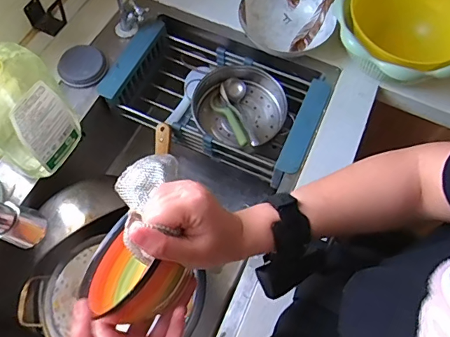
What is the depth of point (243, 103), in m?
0.779
